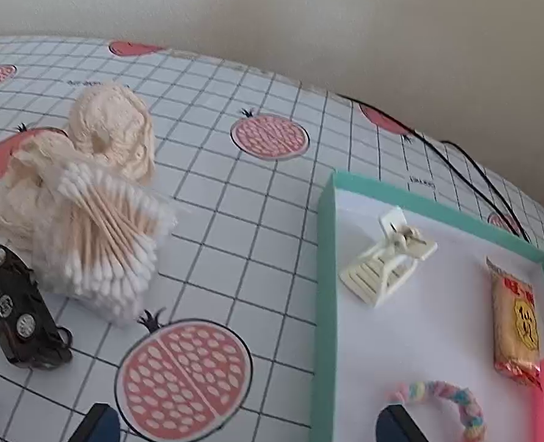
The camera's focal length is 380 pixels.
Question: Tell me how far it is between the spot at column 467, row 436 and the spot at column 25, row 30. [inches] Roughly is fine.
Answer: 28 inches

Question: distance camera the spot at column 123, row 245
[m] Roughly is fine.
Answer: The camera is 0.18 metres from the spot at column 123, row 245.

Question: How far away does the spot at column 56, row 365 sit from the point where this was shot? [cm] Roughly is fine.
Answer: Roughly 15 centimetres.

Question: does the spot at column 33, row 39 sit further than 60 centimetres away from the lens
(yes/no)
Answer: No.

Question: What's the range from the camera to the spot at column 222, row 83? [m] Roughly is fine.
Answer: About 0.36 metres.

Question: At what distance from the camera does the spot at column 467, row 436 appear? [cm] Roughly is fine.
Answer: 17 centimetres.

